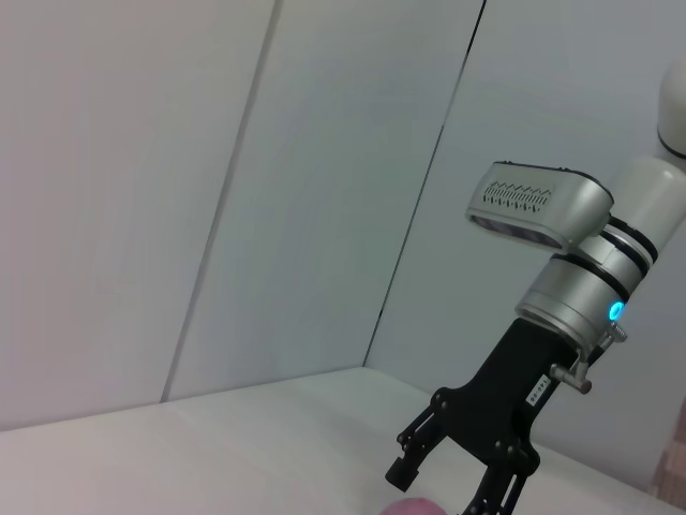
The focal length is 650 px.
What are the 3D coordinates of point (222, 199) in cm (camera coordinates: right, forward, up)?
(-9.9, 57.1, 5.4)

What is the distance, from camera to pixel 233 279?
619mm

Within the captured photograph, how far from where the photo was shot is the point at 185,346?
59.2 centimetres

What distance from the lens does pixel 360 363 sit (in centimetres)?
92.5

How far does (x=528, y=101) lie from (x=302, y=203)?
354 mm

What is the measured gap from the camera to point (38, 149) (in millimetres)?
417

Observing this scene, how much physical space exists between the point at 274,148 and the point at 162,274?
0.160 m

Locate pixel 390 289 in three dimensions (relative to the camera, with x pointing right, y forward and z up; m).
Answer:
(0.077, 0.920, -0.040)

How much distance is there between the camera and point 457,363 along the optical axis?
877mm

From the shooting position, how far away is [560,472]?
73.4 centimetres

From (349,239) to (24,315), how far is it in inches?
16.10

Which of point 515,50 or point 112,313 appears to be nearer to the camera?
point 112,313

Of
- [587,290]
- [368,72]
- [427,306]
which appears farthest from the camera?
[427,306]

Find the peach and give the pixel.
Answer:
(413, 506)

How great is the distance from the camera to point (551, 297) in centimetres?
42.1

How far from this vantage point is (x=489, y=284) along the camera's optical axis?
858mm

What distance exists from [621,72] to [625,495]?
0.489 metres

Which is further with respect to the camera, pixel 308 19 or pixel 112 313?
pixel 308 19
